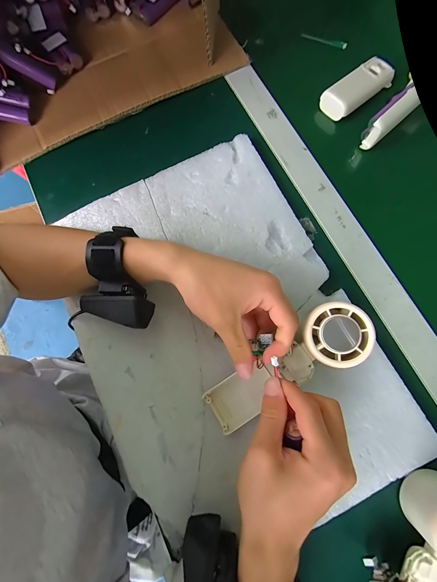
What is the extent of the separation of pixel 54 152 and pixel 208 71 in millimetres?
236

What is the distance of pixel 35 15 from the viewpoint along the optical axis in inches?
13.87

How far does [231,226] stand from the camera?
0.305m

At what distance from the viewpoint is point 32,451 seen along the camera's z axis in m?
0.221

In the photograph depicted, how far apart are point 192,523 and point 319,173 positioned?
15.18 inches

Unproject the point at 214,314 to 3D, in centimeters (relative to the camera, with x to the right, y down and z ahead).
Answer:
(-0.4, 2.0, 21.4)

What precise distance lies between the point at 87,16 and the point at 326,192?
427 mm

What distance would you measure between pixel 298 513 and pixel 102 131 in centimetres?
45.4

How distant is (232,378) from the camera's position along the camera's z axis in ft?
0.867

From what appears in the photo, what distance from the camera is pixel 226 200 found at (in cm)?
31.1

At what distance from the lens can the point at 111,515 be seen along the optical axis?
25.5 cm

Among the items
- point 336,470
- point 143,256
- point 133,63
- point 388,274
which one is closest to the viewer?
point 336,470

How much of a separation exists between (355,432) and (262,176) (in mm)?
293

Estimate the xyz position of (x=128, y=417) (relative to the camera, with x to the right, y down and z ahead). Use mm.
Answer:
(-91, 129, 265)

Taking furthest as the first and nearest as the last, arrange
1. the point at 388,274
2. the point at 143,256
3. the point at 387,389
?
the point at 388,274 → the point at 387,389 → the point at 143,256

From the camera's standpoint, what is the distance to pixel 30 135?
0.348 m

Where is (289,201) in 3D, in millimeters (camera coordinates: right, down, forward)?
(85, -108, 313)

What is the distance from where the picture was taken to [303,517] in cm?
17.6

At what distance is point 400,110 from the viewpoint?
304mm

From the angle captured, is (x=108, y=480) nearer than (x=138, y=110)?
Yes

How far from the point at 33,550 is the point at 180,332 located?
189 millimetres

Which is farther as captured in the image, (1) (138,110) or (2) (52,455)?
(1) (138,110)

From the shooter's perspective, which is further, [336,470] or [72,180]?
[72,180]
